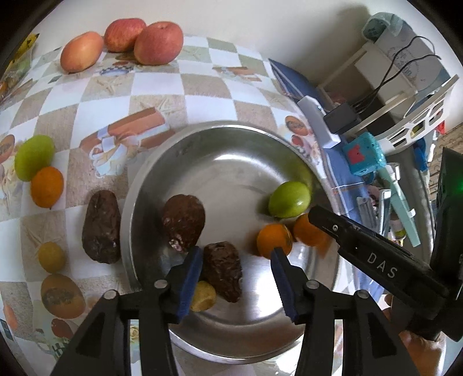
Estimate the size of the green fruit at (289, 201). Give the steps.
Physical span ≈ 3.9 cm
Edges: (289, 181), (289, 218)
Apparent span = 218 - 181 = 37 px
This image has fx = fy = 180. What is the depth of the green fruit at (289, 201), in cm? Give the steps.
Depth = focal length · physical span / apparent span = 180 · 3.9 / 37 = 19.0 cm
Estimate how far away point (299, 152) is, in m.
0.21
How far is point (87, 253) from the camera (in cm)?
9.0
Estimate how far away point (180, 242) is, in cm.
12.5
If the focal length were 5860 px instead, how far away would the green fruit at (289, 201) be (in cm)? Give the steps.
Depth = focal length · physical span / apparent span = 5860 · 3.9 / 37 = 617.7 cm
